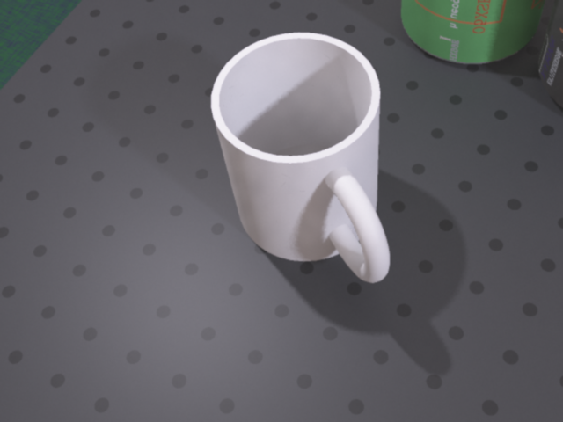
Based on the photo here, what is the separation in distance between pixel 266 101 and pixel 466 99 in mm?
112

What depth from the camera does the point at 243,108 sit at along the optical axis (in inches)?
13.16

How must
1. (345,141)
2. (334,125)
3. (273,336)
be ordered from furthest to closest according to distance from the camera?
(334,125) > (273,336) > (345,141)

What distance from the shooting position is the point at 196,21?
437 mm

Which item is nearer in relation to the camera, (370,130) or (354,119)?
(370,130)

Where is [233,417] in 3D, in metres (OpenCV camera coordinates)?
(-0.020, 0.085, 0.312)

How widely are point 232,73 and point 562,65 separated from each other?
0.524 ft

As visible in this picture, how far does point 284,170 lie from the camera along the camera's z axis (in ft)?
0.940

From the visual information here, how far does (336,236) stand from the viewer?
327 millimetres

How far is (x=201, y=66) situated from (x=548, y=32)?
0.595 feet

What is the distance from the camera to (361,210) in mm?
281

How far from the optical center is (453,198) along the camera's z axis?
1.176ft

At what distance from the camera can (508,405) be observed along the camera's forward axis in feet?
0.999

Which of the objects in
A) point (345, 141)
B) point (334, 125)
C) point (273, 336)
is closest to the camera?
point (345, 141)

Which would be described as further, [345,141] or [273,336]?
[273,336]

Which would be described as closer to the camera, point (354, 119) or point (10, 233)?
point (354, 119)

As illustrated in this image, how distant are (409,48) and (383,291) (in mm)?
147

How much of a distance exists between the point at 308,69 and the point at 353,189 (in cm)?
7.4

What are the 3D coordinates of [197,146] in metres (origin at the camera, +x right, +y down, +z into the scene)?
(-0.043, -0.033, 0.389)

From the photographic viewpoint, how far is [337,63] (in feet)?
1.052

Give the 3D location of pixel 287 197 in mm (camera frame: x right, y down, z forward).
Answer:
(2, -5, 303)

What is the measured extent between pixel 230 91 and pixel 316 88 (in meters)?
0.044

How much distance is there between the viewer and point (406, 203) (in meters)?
0.359
